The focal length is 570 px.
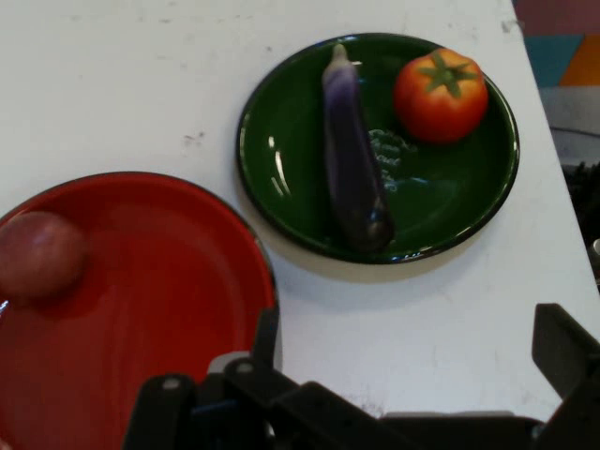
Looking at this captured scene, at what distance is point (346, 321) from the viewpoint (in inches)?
16.44

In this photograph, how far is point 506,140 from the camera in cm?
45.9

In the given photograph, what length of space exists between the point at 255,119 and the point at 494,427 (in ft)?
1.353

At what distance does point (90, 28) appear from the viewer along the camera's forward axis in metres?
0.585

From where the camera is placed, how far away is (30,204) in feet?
1.438

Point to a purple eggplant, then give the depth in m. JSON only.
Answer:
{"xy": [352, 155], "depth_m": 0.430}

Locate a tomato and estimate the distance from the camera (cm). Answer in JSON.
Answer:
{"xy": [441, 94], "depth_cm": 44.0}

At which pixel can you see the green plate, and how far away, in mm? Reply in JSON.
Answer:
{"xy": [282, 159], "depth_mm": 488}

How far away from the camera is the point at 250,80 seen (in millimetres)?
538

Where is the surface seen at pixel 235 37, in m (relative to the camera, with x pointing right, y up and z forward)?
(-0.064, 0.186, 0.566)

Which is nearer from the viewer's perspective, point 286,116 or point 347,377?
point 347,377

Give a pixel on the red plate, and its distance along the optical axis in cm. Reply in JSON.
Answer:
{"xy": [151, 310], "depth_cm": 42.8}

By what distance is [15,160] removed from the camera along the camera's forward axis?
0.507 m

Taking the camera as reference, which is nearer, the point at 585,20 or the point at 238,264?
the point at 238,264

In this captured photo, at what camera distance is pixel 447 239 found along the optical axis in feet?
1.355

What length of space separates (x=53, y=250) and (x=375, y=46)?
32.3 cm

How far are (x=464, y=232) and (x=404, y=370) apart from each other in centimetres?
10.8

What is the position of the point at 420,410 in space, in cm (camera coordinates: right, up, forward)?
(8.1, -12.6, 38.6)

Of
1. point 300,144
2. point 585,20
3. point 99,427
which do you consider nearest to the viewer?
point 99,427

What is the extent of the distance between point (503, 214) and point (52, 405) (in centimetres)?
36.5

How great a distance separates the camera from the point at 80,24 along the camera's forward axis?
0.588 m

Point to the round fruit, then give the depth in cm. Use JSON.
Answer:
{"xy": [37, 254], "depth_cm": 39.8}
